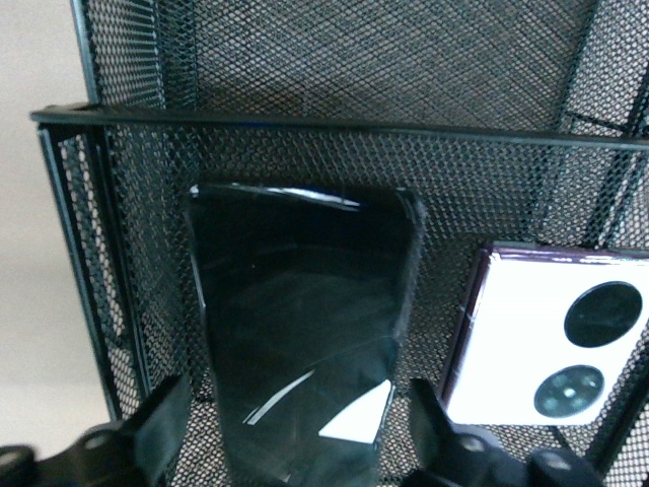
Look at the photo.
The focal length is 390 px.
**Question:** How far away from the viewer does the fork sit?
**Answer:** There isn't a fork in this view.

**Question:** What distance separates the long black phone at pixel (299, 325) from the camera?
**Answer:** 5.6 inches

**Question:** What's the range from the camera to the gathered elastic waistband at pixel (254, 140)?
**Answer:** I'd need a view that shows the gathered elastic waistband, and this one doesn't.

